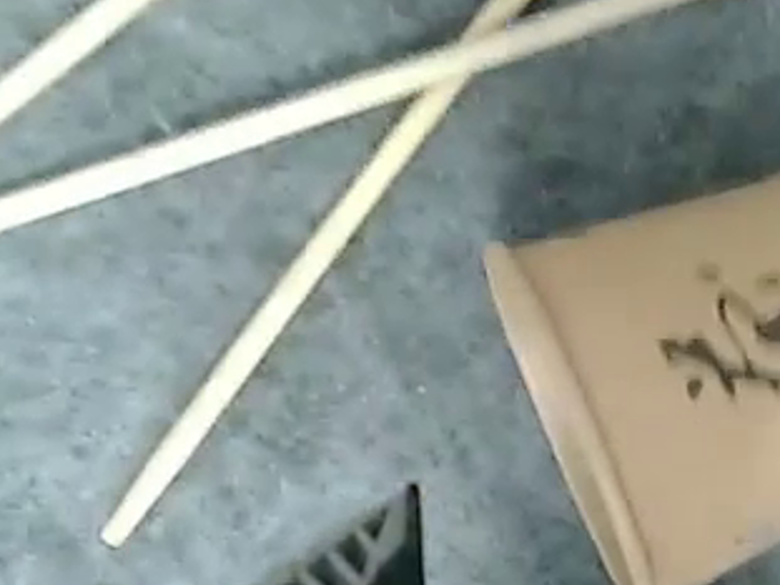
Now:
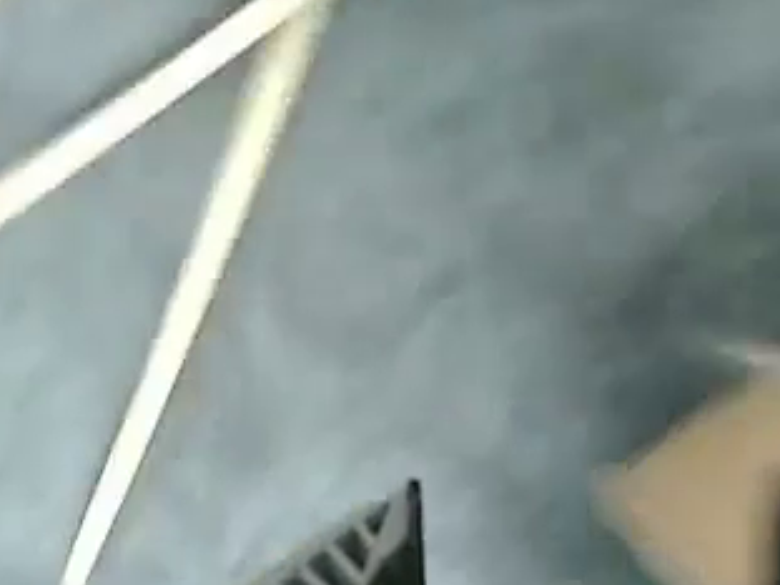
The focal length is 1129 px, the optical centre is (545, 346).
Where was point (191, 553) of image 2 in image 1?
[229, 526]
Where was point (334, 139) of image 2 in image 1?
[457, 172]
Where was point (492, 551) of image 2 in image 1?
[510, 574]
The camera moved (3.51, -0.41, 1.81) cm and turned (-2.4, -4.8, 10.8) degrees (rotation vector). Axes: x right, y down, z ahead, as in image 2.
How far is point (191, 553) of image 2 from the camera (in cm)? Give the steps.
In image 1: (229, 526)
Lens distortion: small
Corrected for the turn = (229, 526) rotated by (2.4, 4.8, -10.8) degrees = (364, 521)
Shift in x = 364 - 191 = 173 px
Pixels from centre = 364 - 545 = -181 px
Depth = (focal length * move right - pixels from centre * move ahead) / shift = (1129 * 3.51 - (-181) * 1.81) / 173 = (3962.79 - (-327.61)) / 173 = 4290.4 / 173 = 24.8 cm
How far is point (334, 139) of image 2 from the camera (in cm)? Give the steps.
In image 1: (457, 172)
Lens distortion: small
Corrected for the turn = (457, 172) rotated by (2.4, 4.8, -10.8) degrees = (515, 135)
Shift in x = 515 - 334 = 181 px
Pixels from centre = 515 - 545 = -30 px
Depth = (focal length * move right - pixels from centre * move ahead) / shift = (1129 * 3.51 - (-30) * 1.81) / 181 = (3962.79 - (-54.3)) / 181 = 4017.09 / 181 = 22.2 cm
